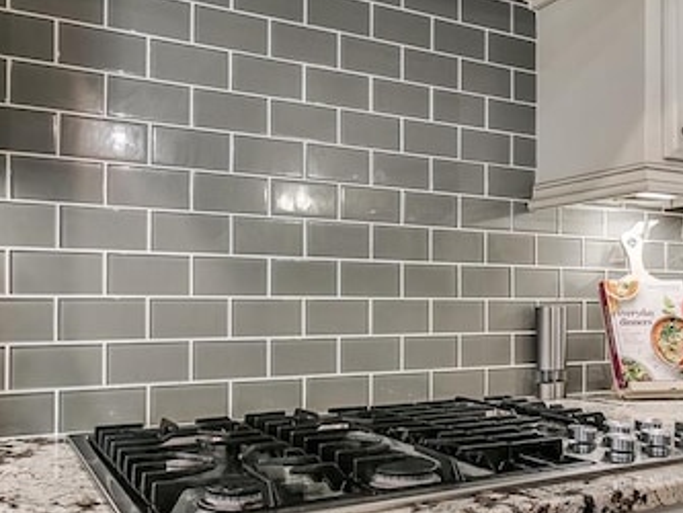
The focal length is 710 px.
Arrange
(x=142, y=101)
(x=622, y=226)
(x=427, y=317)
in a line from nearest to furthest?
1. (x=142, y=101)
2. (x=427, y=317)
3. (x=622, y=226)

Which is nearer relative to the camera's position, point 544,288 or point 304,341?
point 304,341

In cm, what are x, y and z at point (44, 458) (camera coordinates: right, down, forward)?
(-41, 28, 97)

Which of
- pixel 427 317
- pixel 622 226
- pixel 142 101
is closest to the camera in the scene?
pixel 142 101

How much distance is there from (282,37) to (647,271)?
3.58 ft

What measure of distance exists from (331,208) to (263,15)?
0.38 meters

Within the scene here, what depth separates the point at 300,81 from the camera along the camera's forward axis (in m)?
1.38

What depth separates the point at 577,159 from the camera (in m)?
1.56

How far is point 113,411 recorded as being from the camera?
1171 millimetres

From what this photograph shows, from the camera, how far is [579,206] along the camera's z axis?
1.72 metres

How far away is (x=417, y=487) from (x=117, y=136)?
2.56 ft

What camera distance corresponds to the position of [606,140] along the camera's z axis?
1.50m

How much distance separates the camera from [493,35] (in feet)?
5.37

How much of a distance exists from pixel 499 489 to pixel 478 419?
37 cm

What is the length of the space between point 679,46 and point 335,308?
2.86 ft

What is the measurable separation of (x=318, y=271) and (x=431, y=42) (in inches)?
22.5

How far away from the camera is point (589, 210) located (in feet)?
5.73

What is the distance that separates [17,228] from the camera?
3.67 ft

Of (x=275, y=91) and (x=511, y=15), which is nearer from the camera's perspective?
(x=275, y=91)

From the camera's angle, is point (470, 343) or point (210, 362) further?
point (470, 343)

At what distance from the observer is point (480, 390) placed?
1550 millimetres

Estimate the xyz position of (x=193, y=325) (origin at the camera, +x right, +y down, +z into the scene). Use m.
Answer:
(-0.26, 0.12, 1.24)

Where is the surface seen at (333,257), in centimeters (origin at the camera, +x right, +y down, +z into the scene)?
(-2, 0, 139)
